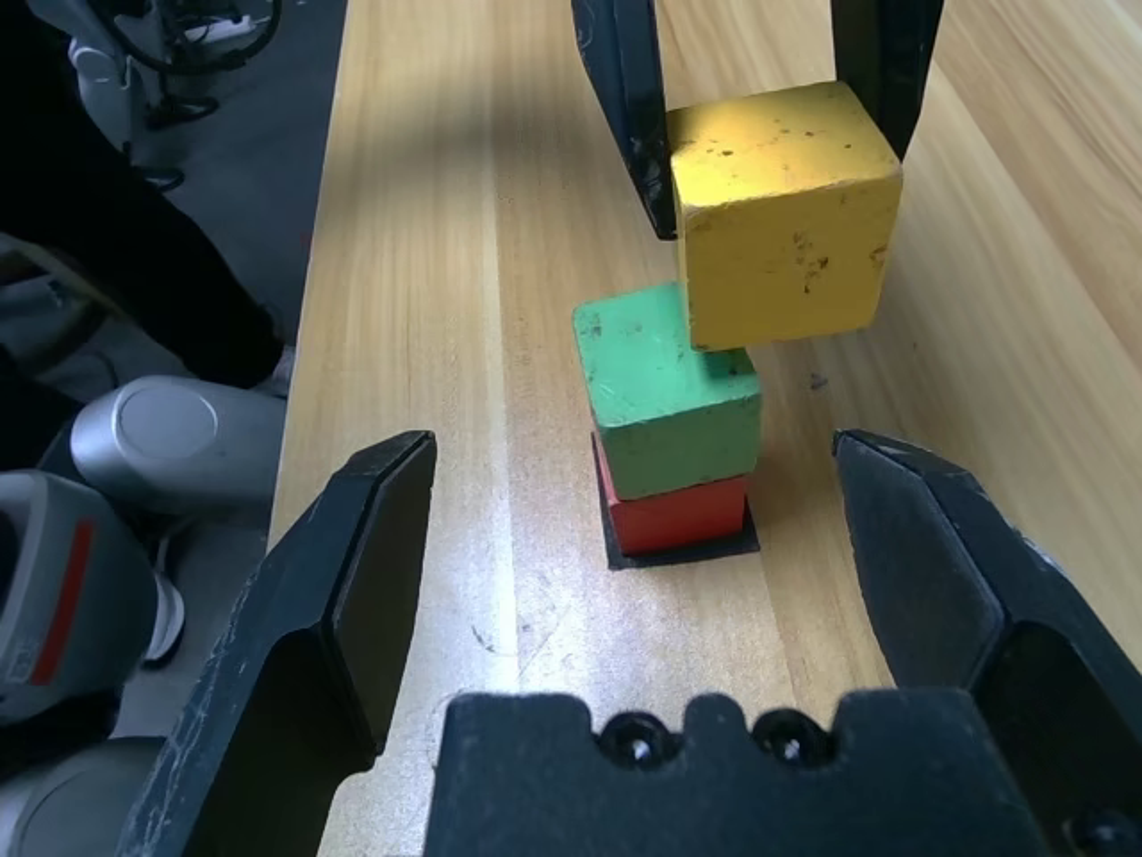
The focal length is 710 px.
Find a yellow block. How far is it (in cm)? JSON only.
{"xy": [787, 177], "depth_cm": 13.1}
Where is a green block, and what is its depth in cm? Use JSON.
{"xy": [675, 409], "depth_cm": 16.8}
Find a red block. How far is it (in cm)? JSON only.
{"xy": [700, 513], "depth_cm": 20.7}
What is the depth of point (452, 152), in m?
0.357
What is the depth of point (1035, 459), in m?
0.219
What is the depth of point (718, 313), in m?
0.151
